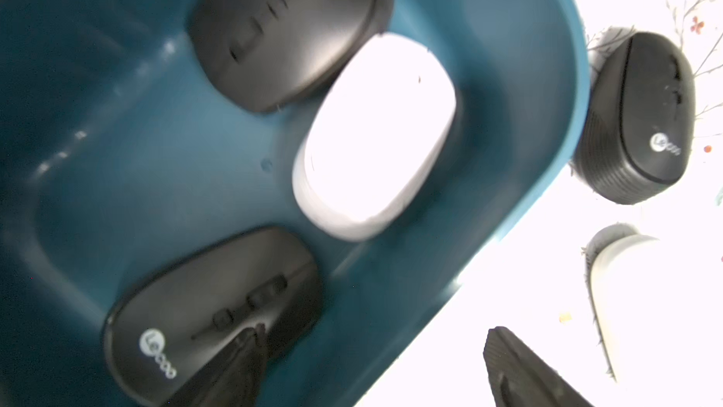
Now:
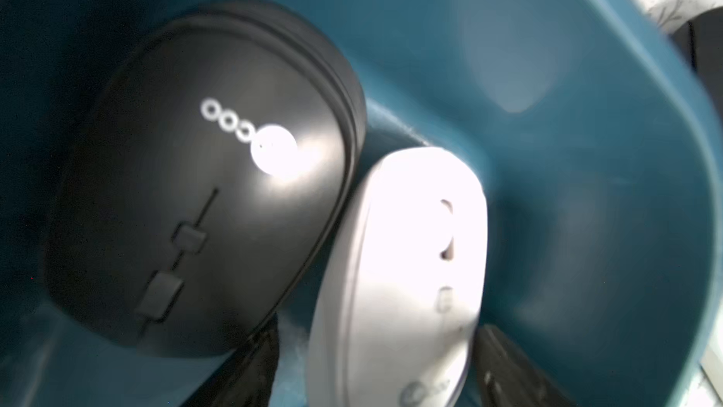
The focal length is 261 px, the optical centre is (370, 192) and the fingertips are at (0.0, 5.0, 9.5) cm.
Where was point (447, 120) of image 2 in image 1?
[442, 36]
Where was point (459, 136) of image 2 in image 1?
[446, 47]
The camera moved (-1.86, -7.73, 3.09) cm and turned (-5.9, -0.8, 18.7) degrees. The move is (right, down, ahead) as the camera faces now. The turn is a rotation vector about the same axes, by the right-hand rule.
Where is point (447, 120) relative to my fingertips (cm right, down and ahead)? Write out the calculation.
Match in image 1: (442, 36)
Lens distortion: small
With the camera's turn undone = (442, 36) rotated by (5.9, 0.8, -18.7) degrees = (389, -20)
Shift in y = -20 − 120 = -140 px
Pixels from centre = -20 − 192 = -212 px
Depth = (focal length × move down − pixels from centre × move ahead) / shift = (261 × (-7.73) − (-212) × 3.09) / (-140) = (-2017.53 − (-655.08)) / (-140) = -1362.45 / (-140) = 9.7 cm
Right of the camera ≈ 2.8 cm
Down from the camera ≈ -2.5 cm
Offset = (right, down, depth) − fingertips = (2.8, -2.5, 9.7) − (0.0, 5.0, 9.5) = (2.8, -7.5, 0.2) cm
Would closing now pinch that exact spot? no
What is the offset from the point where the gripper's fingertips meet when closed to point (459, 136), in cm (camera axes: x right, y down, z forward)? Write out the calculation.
Match in image 1: (446, 47)
Lens distortion: small
With the camera's turn undone = (446, 47) rotated by (5.9, 0.8, -18.7) degrees = (397, -10)
Shift in y = -10 − 136 = -146 px
Pixels from centre = -10 − 192 = -202 px
Depth = (focal length × move down − pixels from centre × move ahead) / shift = (261 × (-7.73) − (-202) × 3.09) / (-146) = (-2017.53 − (-624.18)) / (-146) = -1393.35 / (-146) = 9.5 cm
Right of the camera ≈ 3.3 cm
Down from the camera ≈ -1.9 cm
Offset = (right, down, depth) − fingertips = (3.3, -1.9, 9.5) − (0.0, 5.0, 9.5) = (3.3, -6.9, 0.0) cm
Would closing now pinch that exact spot? no
